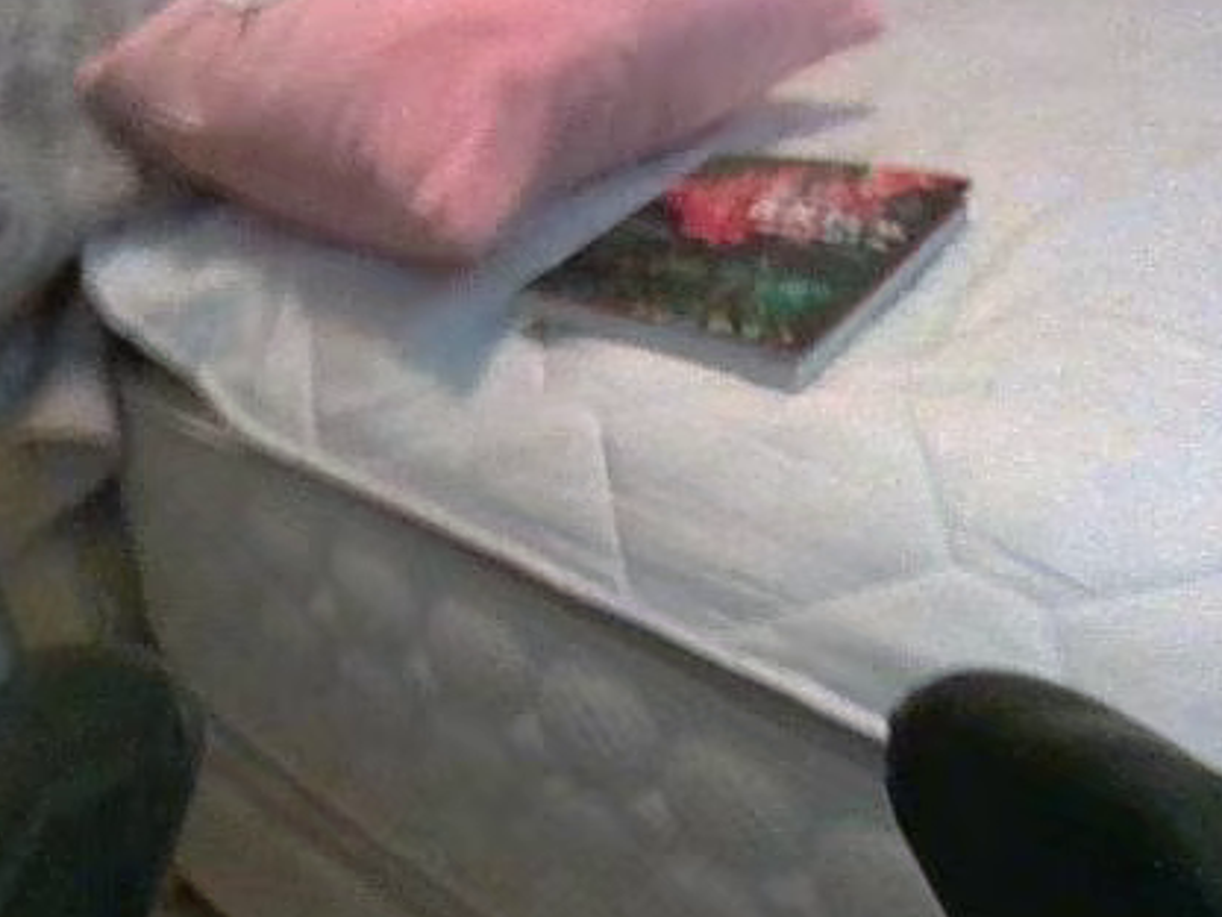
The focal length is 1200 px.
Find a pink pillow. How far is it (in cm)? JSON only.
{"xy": [386, 77], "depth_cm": 51.8}
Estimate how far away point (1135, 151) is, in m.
0.648
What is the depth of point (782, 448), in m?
0.459
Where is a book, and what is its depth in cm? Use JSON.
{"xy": [759, 265], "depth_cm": 54.2}
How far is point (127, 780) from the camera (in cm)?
8.4
